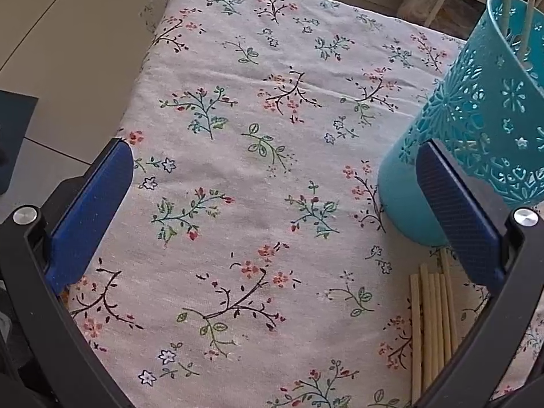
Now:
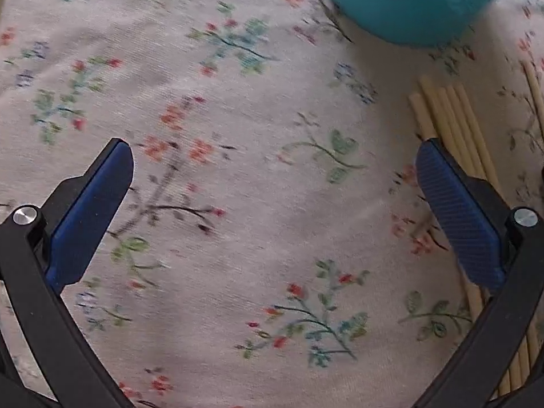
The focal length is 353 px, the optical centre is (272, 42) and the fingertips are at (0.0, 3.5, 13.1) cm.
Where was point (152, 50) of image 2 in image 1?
[261, 202]
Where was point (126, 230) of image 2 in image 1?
[215, 316]
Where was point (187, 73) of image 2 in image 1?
[281, 226]
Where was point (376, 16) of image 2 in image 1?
[407, 221]
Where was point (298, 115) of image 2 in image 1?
[343, 272]
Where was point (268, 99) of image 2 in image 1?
[328, 257]
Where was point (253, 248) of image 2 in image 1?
[297, 345]
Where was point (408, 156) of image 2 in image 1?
[398, 310]
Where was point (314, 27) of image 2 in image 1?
[365, 217]
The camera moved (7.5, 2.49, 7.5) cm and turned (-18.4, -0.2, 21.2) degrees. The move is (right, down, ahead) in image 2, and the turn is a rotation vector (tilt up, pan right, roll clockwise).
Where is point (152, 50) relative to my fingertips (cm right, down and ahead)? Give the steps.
In image 1: (261, 202)
Lens distortion: large, but it mostly cancels out here
With the camera's turn undone = (261, 202) rotated by (18.4, 0.2, -21.2) degrees = (297, 75)
Shift in x = 297 - 152 = 145 px
Pixels from centre = 297 - 272 = 25 px
Depth = (focal length × move right - pixels from centre × move ahead) / shift = (353 × 7.5 - 25 × 7.5) / 145 = (2647.5 - 187.5) / 145 = 2460 / 145 = 17.0 cm
Right of the camera ≈ -6.0 cm
Down from the camera ≈ 0.4 cm
From the fingertips = (right, down, depth) - fingertips = (-6.0, 0.4, 17.0) - (0.0, 3.5, 13.1) = (-6.0, -3.1, 3.9) cm
Is that point where the fingertips would close? no
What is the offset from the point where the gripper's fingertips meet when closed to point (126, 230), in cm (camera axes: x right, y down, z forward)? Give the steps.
In image 1: (215, 316)
Lens distortion: too large to triangulate
Depth ≈ 11.8 cm
Right of the camera ≈ -5.8 cm
Down from the camera ≈ 7.5 cm
From the fingertips = (right, down, depth) - fingertips = (-5.8, 7.5, 11.8) - (0.0, 3.5, 13.1) = (-5.8, 4.0, -1.3) cm
Is that point where the fingertips would close? no
